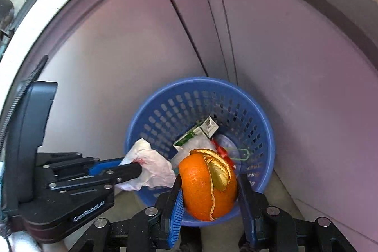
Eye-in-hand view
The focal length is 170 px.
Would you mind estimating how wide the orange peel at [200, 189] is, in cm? 3.5 cm
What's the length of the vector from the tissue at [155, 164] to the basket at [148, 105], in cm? 14.8 cm
